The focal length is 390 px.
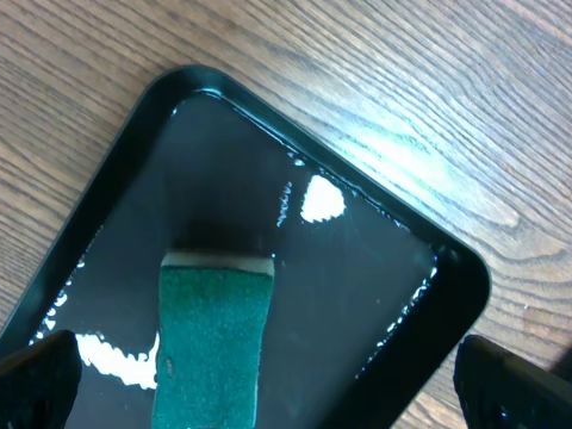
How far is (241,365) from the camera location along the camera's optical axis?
0.625 feet

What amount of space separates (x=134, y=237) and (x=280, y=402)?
0.434 ft

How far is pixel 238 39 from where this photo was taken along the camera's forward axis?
19.4 cm

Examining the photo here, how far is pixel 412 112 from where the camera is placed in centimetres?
21.2

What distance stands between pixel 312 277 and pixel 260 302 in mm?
44

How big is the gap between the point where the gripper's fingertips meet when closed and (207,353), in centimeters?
10.4

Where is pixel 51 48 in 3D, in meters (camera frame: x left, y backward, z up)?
(0.116, -0.184, 0.082)

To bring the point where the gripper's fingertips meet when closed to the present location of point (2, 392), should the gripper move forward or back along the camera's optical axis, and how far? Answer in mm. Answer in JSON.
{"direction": "back", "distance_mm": 29}

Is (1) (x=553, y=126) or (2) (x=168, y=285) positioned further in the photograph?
(1) (x=553, y=126)

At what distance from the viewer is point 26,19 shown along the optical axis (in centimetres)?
18.1

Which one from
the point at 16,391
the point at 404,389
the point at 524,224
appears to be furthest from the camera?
the point at 524,224

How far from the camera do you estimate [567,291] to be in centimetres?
24.5

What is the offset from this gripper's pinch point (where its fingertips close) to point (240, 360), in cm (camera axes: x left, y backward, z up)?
(1.8, -9.5, -3.8)

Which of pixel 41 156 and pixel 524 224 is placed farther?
pixel 524 224

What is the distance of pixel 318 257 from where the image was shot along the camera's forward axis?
0.219 metres

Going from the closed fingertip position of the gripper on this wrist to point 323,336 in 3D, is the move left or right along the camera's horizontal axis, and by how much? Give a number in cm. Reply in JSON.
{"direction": "right", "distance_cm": 2.7}

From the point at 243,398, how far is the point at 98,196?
0.406ft

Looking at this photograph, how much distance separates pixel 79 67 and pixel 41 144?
4.4cm

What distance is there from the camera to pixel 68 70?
18.7cm

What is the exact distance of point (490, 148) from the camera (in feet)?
0.727

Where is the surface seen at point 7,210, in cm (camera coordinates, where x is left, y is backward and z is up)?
(14.7, -19.6, 0.2)

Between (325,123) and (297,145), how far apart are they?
0.021 metres

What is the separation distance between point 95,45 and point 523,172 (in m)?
0.241

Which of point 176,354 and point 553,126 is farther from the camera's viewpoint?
point 553,126

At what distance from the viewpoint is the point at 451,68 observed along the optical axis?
210 mm

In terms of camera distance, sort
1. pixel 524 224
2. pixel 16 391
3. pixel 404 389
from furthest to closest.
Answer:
pixel 524 224 → pixel 404 389 → pixel 16 391

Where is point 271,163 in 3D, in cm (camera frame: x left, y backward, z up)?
(0.8, -20.5, 2.7)
